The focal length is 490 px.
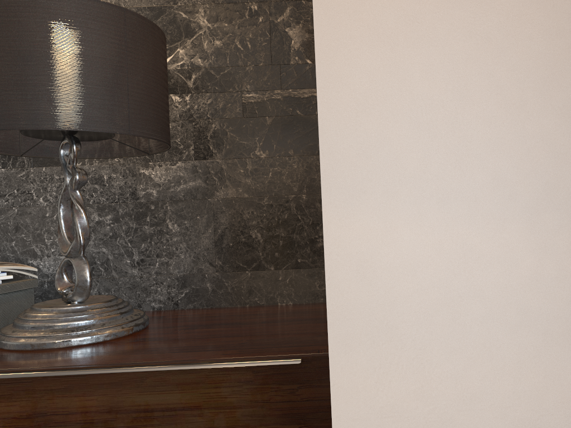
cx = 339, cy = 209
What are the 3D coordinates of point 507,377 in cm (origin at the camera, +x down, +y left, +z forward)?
(31, -31, 91)

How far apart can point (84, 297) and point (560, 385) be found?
4.33ft

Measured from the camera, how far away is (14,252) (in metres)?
1.83

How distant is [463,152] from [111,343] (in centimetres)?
108

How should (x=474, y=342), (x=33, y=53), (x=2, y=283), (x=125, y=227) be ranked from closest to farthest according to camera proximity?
1. (x=474, y=342)
2. (x=33, y=53)
3. (x=2, y=283)
4. (x=125, y=227)

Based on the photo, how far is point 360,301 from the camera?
0.89 meters

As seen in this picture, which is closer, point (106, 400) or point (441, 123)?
point (441, 123)

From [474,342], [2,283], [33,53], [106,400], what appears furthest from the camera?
[2,283]

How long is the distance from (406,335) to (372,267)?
0.46ft

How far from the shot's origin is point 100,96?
131cm

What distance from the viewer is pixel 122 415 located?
1135 mm

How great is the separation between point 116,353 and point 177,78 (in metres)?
1.06

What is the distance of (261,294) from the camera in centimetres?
185

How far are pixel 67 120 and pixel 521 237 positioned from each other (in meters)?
1.13

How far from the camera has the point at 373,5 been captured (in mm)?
902

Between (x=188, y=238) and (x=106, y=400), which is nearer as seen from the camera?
(x=106, y=400)

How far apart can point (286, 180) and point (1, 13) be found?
3.20 ft

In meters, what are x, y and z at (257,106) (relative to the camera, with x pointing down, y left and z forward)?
(-0.39, 0.31, 1.86)

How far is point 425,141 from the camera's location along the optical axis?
907 millimetres

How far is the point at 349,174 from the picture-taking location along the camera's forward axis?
89 cm

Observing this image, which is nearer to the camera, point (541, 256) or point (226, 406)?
point (541, 256)

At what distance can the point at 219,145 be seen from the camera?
1.85 m

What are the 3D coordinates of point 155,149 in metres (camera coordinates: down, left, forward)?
(-0.21, 0.66, 1.76)
